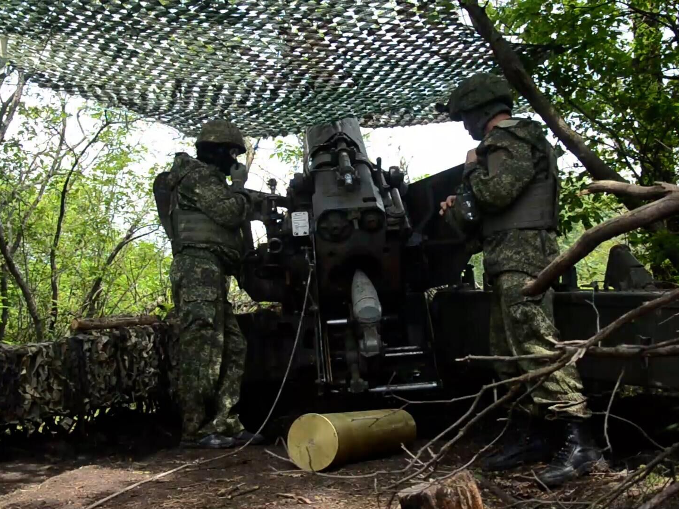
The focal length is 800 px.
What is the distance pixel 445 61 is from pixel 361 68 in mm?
700

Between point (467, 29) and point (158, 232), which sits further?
point (158, 232)

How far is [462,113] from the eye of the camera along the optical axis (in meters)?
5.91

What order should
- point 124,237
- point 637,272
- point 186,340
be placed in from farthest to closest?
1. point 124,237
2. point 186,340
3. point 637,272

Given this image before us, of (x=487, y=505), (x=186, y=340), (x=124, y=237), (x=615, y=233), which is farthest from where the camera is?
(x=124, y=237)

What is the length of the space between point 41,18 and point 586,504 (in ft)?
16.4

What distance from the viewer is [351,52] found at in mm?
6425

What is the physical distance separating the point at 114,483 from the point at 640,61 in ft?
17.9

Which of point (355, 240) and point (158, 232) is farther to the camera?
point (158, 232)

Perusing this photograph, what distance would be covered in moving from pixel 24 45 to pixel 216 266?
2329mm

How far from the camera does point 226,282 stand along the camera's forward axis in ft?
22.9

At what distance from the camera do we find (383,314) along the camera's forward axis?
7053 mm

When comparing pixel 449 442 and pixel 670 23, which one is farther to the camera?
pixel 670 23

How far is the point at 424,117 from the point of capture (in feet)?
26.3

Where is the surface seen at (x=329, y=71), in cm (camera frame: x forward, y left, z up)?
(675, 9, 154)

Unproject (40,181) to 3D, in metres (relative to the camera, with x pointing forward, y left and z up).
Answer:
(12.37, 4.65, 1.14)

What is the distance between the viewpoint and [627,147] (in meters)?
7.49

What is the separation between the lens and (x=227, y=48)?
6.34 metres

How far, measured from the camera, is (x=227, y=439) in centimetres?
623

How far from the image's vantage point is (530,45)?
21.3ft

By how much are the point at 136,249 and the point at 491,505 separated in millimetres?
14005

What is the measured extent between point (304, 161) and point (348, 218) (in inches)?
40.0

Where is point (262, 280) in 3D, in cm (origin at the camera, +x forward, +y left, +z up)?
(728, 70, -24)
